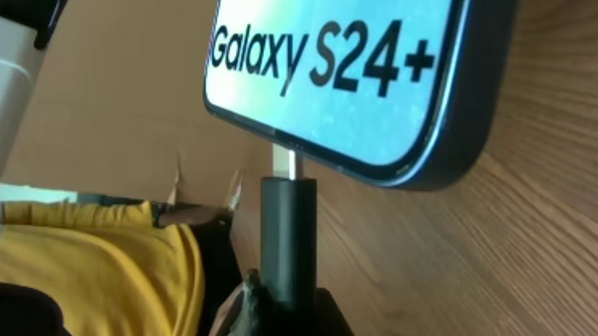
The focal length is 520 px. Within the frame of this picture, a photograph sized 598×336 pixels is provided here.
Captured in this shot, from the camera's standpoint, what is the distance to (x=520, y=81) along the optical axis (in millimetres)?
356

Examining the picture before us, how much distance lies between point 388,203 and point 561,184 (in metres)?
0.194

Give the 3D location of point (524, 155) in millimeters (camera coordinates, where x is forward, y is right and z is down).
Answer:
(346, 150, -9)

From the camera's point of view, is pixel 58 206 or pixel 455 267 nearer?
pixel 455 267

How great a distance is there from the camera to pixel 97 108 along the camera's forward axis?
2.622 ft

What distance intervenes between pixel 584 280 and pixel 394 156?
0.296m

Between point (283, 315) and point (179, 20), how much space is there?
2.477ft

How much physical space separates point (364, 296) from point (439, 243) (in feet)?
0.417

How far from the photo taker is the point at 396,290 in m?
0.468

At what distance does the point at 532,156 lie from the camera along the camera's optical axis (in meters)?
0.341

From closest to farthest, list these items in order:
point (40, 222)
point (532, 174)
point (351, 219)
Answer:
1. point (532, 174)
2. point (351, 219)
3. point (40, 222)

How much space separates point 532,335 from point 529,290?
27mm

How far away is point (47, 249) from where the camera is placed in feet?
2.835

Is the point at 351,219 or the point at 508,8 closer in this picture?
the point at 508,8

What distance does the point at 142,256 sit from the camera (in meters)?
0.894

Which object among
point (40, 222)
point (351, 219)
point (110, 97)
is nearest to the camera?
point (351, 219)

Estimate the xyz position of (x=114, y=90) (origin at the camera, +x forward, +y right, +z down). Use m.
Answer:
(0.794, -0.282, -0.119)

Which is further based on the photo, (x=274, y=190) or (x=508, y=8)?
(x=274, y=190)

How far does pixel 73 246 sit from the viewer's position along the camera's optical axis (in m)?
0.876

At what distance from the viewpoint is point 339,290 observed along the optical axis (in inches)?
22.25

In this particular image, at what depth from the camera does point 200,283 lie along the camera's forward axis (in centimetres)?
88.7

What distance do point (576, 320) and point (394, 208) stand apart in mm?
200

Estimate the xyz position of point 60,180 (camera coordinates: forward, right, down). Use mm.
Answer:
(838, -381, 19)
